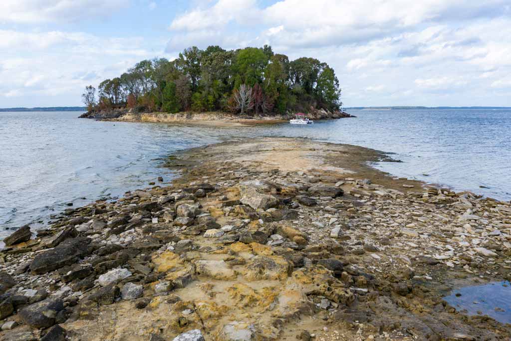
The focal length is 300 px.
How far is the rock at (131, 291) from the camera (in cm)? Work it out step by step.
Edge pixels: (120, 291), (143, 291)
Real size ≈ 38.0 cm
Apparent size = 143 - 120 = 23 px
Depth = focal length · real size / apparent size = 300 · 38.0 / 23 = 495.7 cm
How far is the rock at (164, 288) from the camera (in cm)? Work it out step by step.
Edge pixels: (153, 287), (172, 287)
Real size ≈ 31.4 cm
Apparent size = 172 - 153 = 19 px
Depth = focal length · real size / apparent size = 300 · 31.4 / 19 = 495.8 cm
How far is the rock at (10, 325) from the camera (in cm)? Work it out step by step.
Edge pixels: (0, 326), (18, 324)
Real size ≈ 25.6 cm
Apparent size = √((18 - 0)² + (326 - 324)²) = 18 px
Depth = focal length · real size / apparent size = 300 · 25.6 / 18 = 426.7 cm
